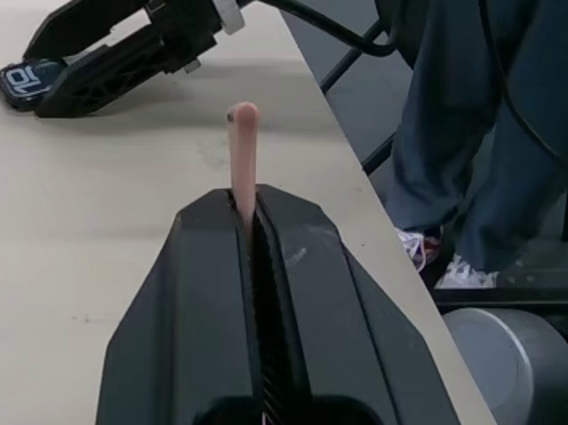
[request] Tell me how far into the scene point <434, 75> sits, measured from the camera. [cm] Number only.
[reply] 95.2
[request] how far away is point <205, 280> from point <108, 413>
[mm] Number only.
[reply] 17
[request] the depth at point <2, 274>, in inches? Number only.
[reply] 9.4
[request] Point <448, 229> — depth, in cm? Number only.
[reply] 109.7
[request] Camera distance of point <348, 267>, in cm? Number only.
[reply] 7.6
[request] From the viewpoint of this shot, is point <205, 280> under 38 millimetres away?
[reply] Nope.
